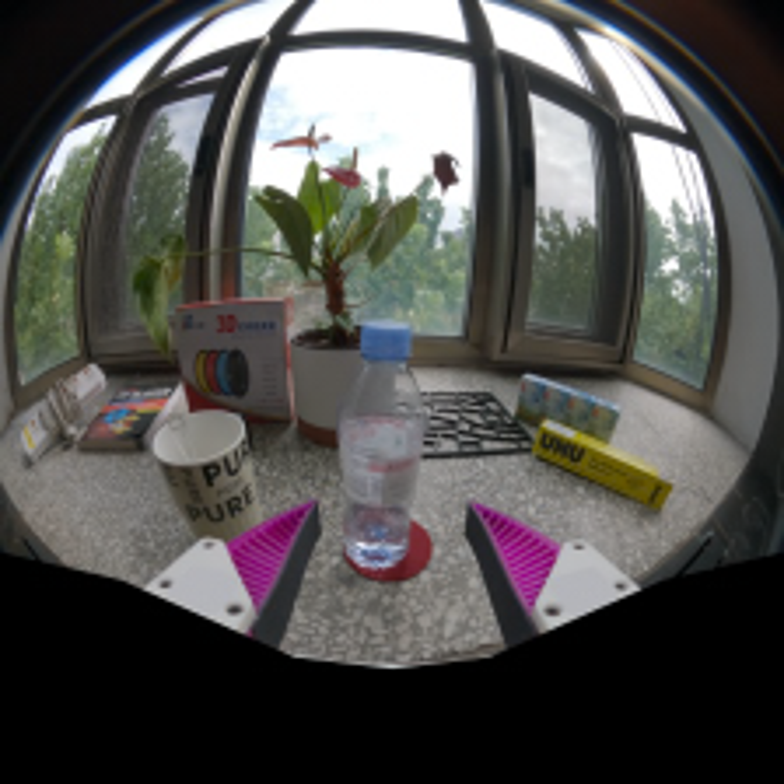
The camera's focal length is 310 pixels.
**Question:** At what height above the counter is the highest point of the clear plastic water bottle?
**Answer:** around 21.6 centimetres

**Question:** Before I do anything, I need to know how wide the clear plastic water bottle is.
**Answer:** around 5.4 centimetres

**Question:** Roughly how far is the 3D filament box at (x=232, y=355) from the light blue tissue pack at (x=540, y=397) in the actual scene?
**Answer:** around 53.8 centimetres

